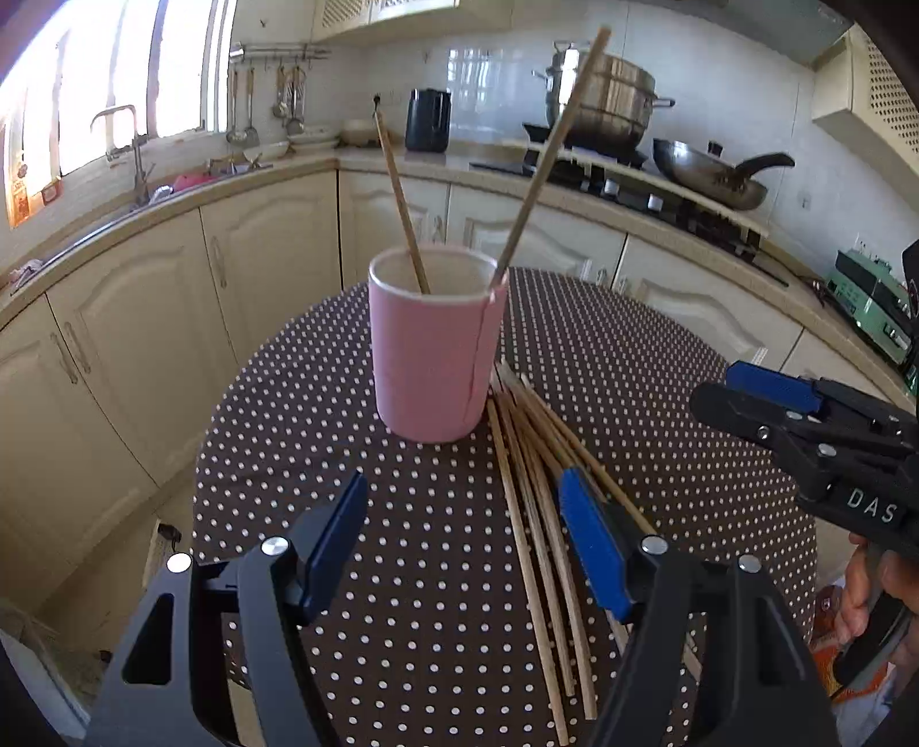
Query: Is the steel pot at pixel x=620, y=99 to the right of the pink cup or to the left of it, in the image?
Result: Right
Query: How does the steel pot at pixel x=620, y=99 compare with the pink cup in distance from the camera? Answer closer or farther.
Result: Farther
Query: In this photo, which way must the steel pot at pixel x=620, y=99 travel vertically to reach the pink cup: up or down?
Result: Down
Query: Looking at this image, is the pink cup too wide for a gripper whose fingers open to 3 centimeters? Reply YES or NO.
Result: YES
